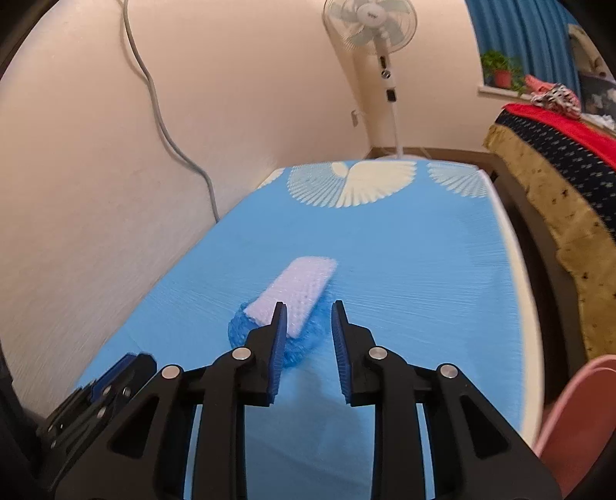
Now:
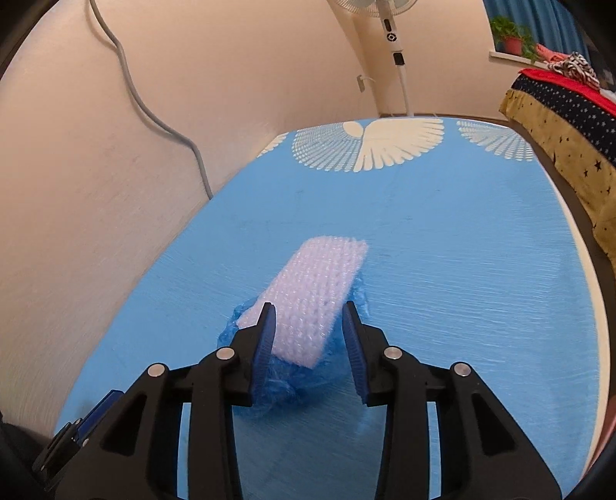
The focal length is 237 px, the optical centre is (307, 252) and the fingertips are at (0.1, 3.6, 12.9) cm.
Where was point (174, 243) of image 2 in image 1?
[186, 256]
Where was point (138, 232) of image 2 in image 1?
[157, 243]
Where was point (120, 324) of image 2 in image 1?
[136, 319]
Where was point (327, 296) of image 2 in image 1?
[306, 294]
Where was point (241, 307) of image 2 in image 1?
[245, 304]
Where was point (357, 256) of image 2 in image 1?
[328, 269]
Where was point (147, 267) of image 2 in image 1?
[162, 274]
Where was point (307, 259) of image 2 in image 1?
[295, 270]
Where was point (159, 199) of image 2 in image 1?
[176, 218]
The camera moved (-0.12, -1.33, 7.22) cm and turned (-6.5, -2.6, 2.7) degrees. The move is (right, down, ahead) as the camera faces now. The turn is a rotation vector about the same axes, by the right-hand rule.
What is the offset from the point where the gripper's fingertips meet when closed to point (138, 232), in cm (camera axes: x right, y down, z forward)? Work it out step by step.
In image 1: (157, 243)
Lens distortion: too large to triangulate
Estimated depth ≈ 24.8 cm
Right of the camera ≈ -21.8 cm
Down from the camera ≈ -2.7 cm
Offset = (right, down, depth) − fingertips = (-21.8, -2.7, 24.8) − (0.1, 3.6, 12.9) = (-21.9, -6.3, 11.9) cm
Between the fingers? no
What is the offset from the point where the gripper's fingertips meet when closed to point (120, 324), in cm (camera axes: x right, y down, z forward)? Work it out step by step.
In image 1: (136, 319)
Lens distortion: too large to triangulate
Estimated depth ≈ 20.6 cm
Right of the camera ≈ -22.2 cm
Down from the camera ≈ 8.6 cm
Offset = (right, down, depth) − fingertips = (-22.2, 8.6, 20.6) − (0.1, 3.6, 12.9) = (-22.3, 5.0, 7.7) cm
Between the fingers? no
